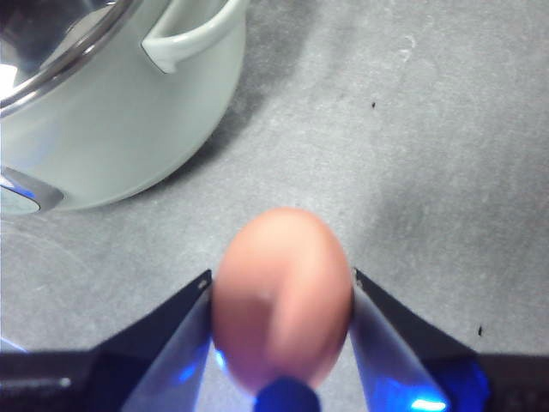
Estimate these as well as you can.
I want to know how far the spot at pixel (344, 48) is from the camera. approx. 30.0 centimeters
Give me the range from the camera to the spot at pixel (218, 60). approx. 23.6 centimeters
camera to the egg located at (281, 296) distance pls approx. 9.9 centimeters
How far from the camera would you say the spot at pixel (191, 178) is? approx. 29.4 centimeters
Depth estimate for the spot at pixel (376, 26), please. approx. 30.1 centimeters
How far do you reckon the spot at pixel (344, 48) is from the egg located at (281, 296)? approx. 25.3 centimeters
